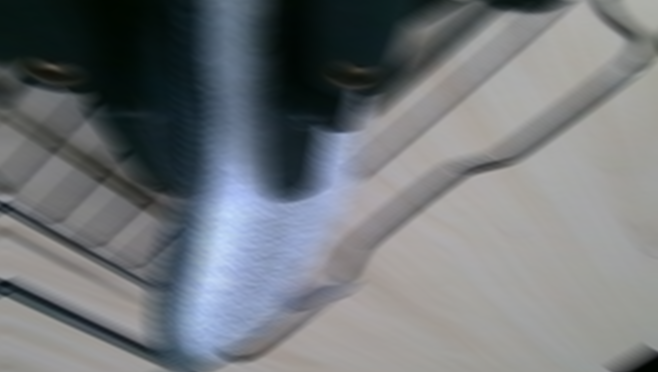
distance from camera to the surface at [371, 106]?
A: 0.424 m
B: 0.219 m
B
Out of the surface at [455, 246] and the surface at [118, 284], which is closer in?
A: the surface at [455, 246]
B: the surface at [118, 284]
B
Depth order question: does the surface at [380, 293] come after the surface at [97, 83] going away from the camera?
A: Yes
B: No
A
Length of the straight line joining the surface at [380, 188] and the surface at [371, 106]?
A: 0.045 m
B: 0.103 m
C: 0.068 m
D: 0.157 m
A
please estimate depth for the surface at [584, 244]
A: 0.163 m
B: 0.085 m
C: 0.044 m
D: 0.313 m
D
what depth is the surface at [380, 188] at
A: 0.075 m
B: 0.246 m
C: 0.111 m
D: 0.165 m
B
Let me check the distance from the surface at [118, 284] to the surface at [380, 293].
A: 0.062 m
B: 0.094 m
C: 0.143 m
C
